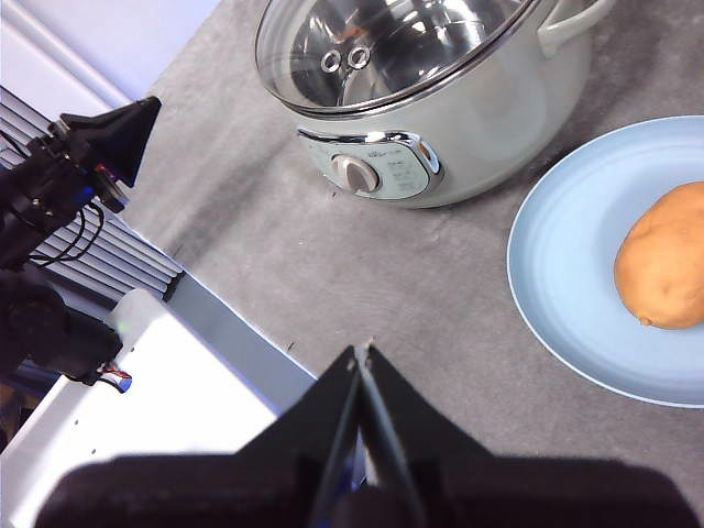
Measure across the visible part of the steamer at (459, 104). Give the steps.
True size ≈ 21.8 cm
Edges: (283, 104), (575, 104)
Size in the image = 575 - 283 = 292 px
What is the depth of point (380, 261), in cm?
43.6
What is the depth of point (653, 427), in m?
0.29
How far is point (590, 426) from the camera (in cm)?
30.7
